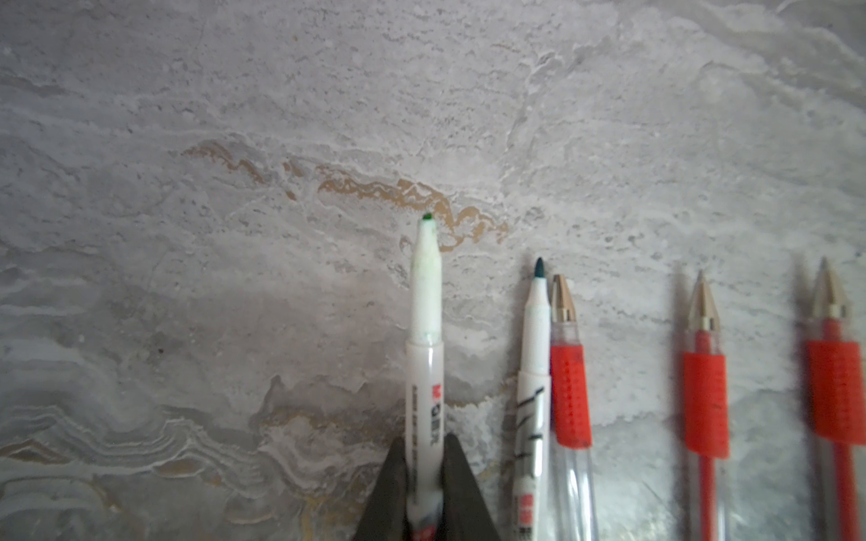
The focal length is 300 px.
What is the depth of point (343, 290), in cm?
10.8
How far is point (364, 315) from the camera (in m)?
0.11
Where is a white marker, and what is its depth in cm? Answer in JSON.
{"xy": [533, 376], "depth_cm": 9.7}
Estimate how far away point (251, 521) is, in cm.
10.0
